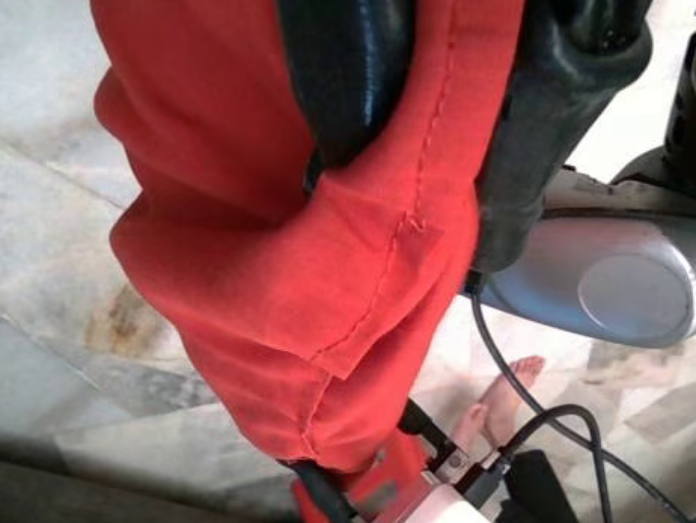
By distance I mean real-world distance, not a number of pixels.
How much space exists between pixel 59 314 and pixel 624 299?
2.993 feet

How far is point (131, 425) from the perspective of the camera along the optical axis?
45.78 inches

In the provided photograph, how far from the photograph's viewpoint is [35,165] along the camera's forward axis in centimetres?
84.6

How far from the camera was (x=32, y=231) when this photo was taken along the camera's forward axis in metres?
0.899

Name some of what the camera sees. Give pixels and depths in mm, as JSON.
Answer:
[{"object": "marble floor", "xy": [5, 103], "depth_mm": 795}]

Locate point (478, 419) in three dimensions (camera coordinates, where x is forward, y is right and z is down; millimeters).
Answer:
(1347, 301, 366)

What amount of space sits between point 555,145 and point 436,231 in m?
0.017

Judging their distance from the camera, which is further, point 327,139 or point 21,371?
point 21,371

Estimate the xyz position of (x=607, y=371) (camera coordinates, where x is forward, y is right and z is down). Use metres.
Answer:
(1.455, 0.660, 0.280)

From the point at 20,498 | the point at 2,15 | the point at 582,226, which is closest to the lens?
the point at 582,226

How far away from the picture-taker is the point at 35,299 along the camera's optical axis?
95.9cm

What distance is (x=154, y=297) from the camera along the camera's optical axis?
5.13 inches

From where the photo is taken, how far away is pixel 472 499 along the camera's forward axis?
0.284 m

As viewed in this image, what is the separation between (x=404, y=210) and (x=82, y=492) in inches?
46.56

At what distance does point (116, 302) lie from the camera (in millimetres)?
999

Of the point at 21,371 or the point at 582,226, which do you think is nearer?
the point at 582,226

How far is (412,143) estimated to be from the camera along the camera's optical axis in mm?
60

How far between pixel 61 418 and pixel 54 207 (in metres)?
0.432
